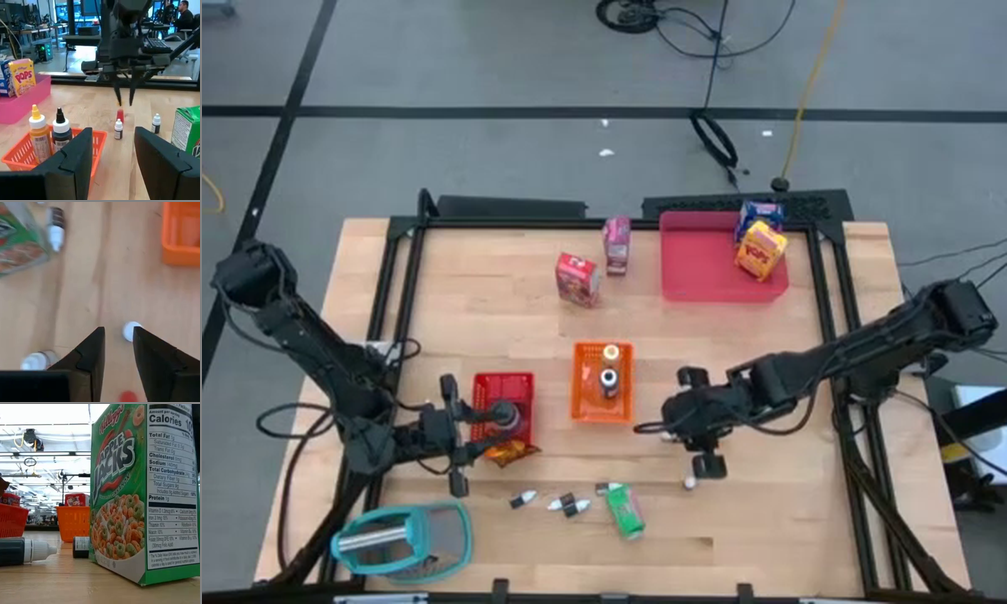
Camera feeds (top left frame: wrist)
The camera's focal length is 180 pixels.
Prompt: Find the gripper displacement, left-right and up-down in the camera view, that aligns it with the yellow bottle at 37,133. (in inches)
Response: Left: 4.4 inches, down: 4.0 inches

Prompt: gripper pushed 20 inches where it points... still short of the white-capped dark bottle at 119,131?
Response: No

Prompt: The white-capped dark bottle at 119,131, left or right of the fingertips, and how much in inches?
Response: Right: 1.6 inches

